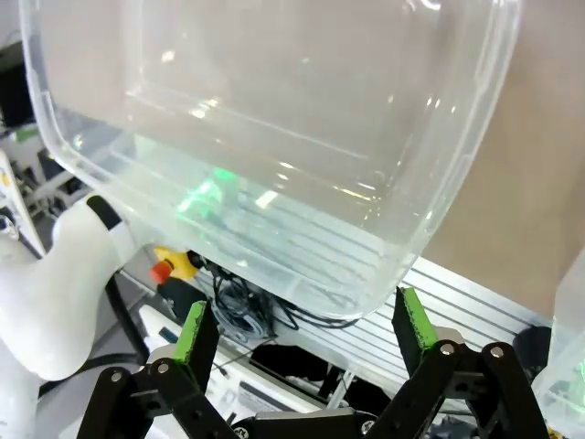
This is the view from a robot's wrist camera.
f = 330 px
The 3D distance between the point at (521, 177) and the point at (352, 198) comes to 126 mm.
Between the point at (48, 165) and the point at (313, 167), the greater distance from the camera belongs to the point at (48, 165).
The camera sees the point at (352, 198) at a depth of 251 mm.
